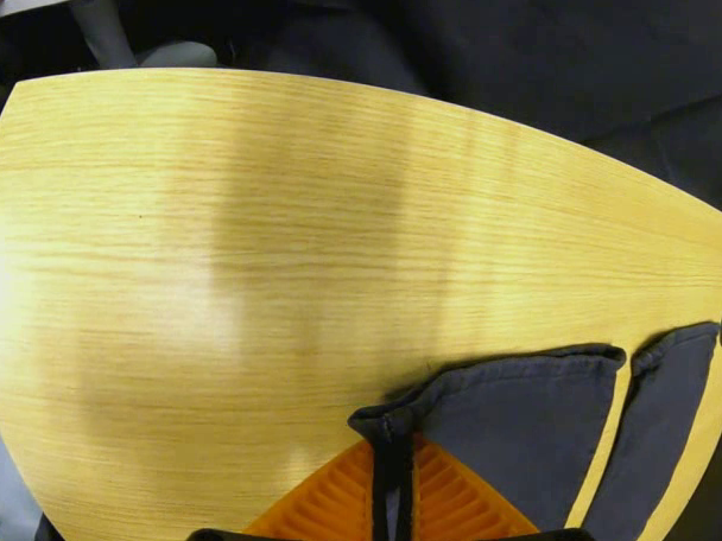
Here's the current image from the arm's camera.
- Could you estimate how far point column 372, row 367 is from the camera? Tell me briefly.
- The estimated depth of point column 372, row 367 from the camera is 0.145 m.
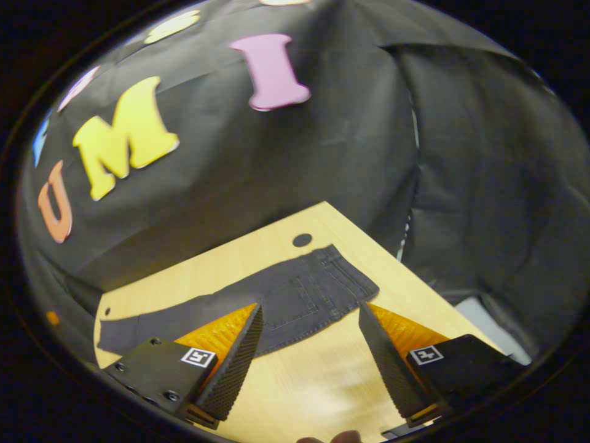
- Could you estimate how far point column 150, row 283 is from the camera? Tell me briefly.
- The estimated depth of point column 150, row 283 from the camera is 0.487 m.
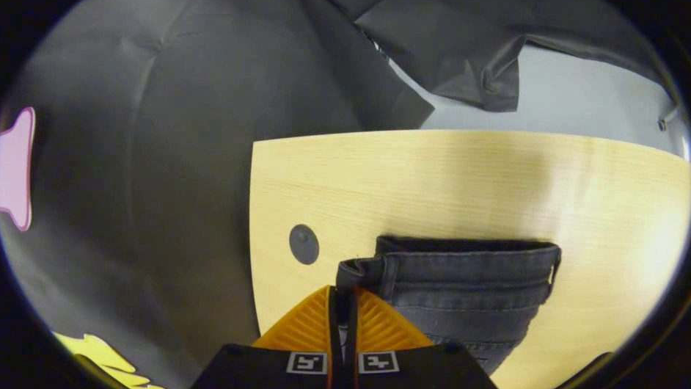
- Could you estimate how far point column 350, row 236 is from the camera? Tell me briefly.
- The estimated depth of point column 350, row 236 from the camera is 0.234 m.
